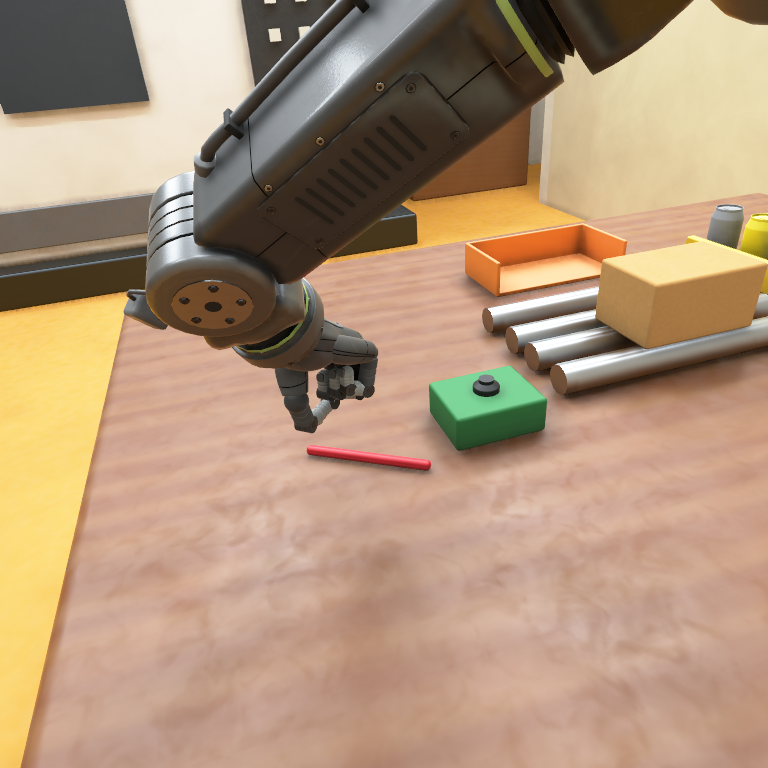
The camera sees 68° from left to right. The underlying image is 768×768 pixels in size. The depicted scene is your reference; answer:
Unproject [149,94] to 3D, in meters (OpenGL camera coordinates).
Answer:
(-1.340, 1.655, -3.272)

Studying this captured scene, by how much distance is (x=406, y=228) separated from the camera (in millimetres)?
3967

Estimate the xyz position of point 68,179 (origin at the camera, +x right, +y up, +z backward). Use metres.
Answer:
(-1.846, 1.196, -3.349)

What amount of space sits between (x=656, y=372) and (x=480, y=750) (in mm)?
490

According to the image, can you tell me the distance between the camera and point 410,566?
454 millimetres

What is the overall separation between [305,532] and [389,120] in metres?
0.360

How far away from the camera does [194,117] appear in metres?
3.391

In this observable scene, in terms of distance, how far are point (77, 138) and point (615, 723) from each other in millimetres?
3835

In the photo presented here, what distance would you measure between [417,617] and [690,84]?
3.664 m

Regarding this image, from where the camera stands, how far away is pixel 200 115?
3.395 metres

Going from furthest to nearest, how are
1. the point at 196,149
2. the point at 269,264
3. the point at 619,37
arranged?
the point at 196,149, the point at 269,264, the point at 619,37

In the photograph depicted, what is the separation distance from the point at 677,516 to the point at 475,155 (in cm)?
516.2

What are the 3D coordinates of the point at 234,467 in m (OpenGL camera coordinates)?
(-0.152, -0.085, -0.580)

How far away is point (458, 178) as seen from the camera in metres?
5.186

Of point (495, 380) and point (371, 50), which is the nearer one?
point (371, 50)

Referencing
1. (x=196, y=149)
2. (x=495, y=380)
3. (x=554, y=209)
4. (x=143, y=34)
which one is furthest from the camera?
(x=554, y=209)

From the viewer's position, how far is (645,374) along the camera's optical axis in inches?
26.30

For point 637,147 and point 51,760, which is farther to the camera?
point 637,147

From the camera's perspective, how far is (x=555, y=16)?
0.200m

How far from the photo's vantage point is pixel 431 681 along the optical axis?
0.371m

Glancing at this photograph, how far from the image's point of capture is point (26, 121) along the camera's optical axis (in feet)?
10.374

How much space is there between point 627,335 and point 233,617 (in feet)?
1.734

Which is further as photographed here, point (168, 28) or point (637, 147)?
point (637, 147)
